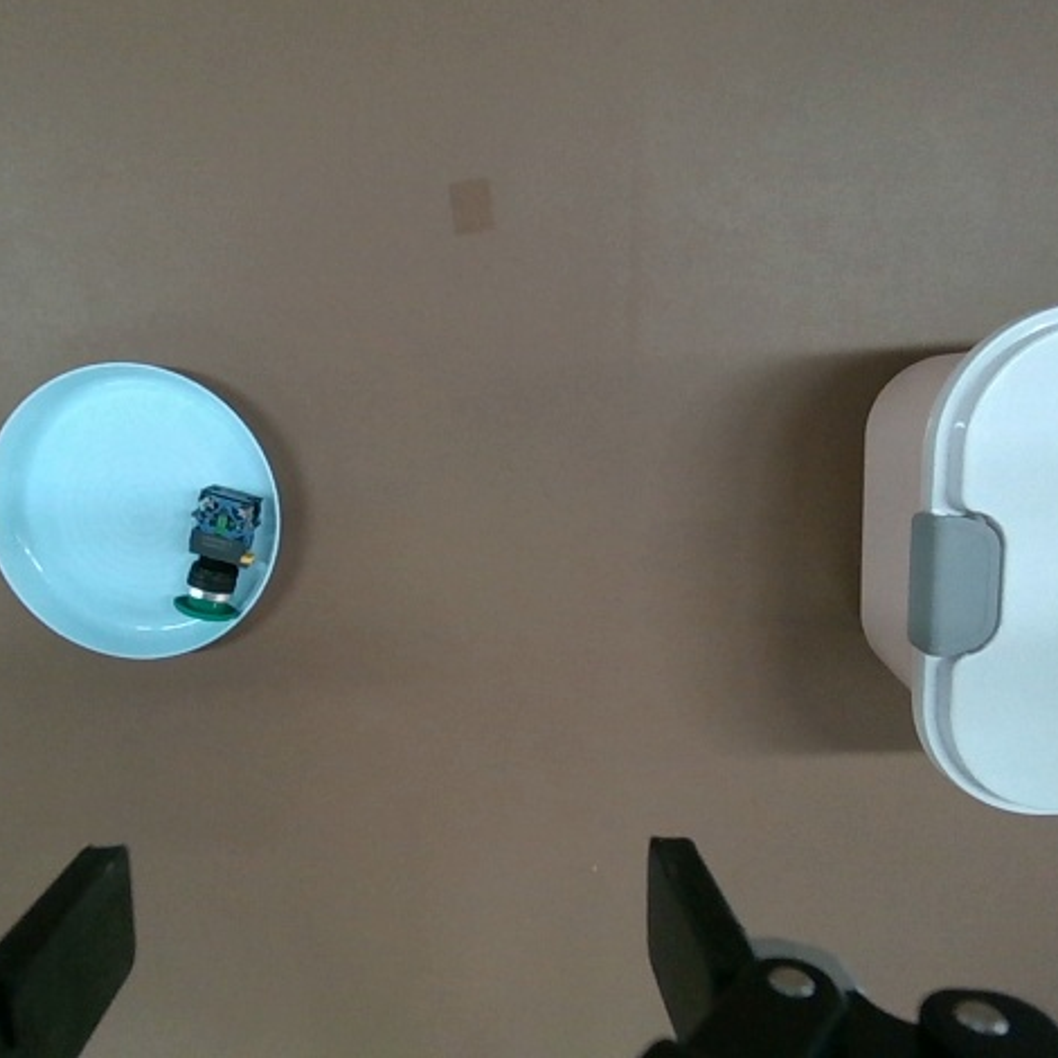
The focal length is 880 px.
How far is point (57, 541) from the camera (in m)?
0.55
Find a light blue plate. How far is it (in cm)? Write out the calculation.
Location: (100, 467)
Opposite edges: (132, 365), (132, 658)
Apparent span = 658 − 365 = 293 px
Real span ≈ 18.3 cm
Depth = focal length × real span / apparent span = 880 × 18.3 / 293 = 55.0 cm
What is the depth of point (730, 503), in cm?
53.5
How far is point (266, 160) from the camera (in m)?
0.51
